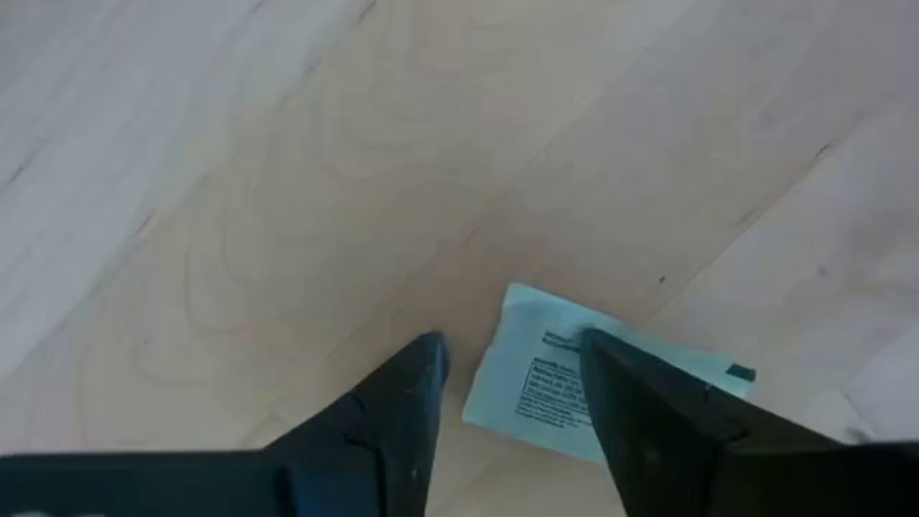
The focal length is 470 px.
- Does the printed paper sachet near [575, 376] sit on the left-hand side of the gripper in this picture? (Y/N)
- N
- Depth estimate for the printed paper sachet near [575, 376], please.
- 10.3 cm
